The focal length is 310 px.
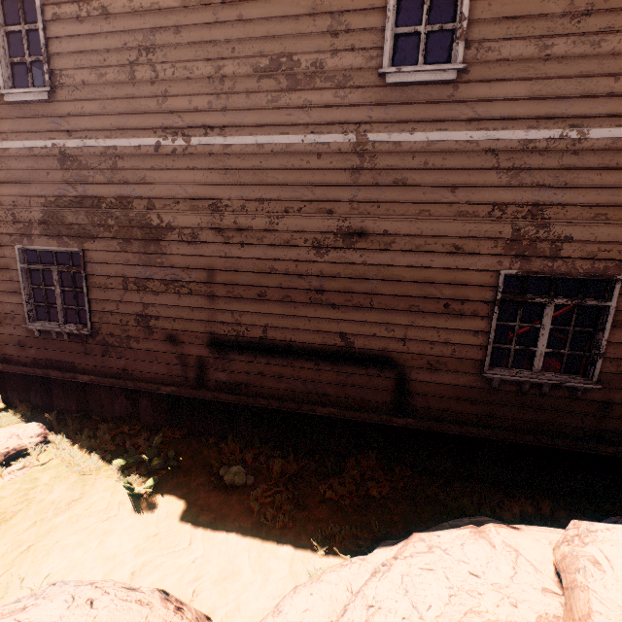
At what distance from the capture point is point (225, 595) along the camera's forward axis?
3.23 metres

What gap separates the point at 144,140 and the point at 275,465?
543 cm

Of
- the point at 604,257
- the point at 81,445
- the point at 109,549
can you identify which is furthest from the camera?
the point at 81,445

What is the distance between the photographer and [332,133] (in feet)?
13.9

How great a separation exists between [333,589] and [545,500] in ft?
11.2

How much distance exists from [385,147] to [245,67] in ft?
7.33

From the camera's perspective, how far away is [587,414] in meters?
4.36

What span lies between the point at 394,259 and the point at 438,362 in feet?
5.47

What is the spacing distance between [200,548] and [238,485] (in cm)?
88

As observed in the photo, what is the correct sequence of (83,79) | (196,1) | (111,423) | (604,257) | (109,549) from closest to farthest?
(109,549) < (604,257) < (196,1) < (83,79) < (111,423)

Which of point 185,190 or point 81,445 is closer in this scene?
point 185,190

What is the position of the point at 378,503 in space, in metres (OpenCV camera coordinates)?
(0.96, 2.75, 4.44)

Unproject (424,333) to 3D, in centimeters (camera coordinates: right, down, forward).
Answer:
(166, 34, 457)

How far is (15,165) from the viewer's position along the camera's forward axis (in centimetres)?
528

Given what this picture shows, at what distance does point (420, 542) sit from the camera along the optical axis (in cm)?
294

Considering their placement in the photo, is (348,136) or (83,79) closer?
(348,136)

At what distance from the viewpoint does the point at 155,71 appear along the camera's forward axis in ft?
14.9

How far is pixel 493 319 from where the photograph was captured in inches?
170

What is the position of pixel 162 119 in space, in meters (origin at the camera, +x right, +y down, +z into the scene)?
(-2.22, -2.87, 4.65)

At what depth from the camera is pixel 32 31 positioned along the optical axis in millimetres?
6660

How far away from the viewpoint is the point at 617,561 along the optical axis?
79.8 inches

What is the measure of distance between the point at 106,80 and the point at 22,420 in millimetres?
6303

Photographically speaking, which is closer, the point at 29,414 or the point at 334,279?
the point at 334,279
